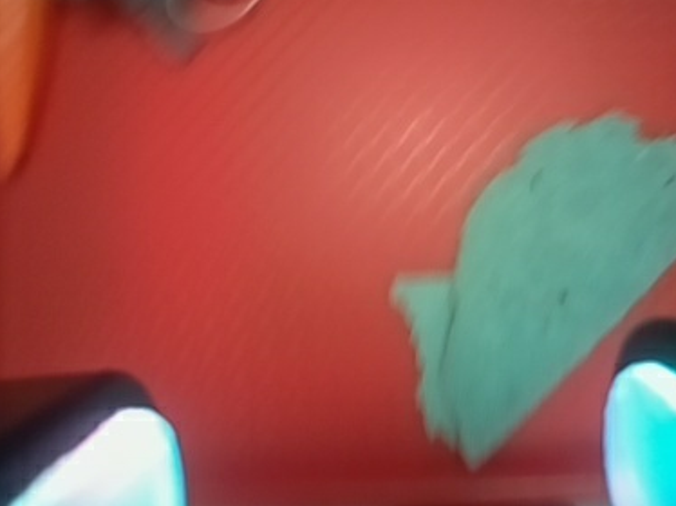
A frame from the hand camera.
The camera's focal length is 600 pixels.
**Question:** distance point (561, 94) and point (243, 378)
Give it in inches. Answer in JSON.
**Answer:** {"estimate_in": 6.9}

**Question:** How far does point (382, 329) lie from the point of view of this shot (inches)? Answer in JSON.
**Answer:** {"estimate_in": 9.6}

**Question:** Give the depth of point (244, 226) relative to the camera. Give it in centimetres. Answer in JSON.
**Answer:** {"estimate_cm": 25.3}

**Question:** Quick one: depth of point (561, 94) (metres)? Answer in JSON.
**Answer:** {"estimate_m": 0.237}

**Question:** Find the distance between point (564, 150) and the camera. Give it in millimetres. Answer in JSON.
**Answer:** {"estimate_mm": 236}

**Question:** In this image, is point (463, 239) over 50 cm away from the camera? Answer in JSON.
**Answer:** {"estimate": false}

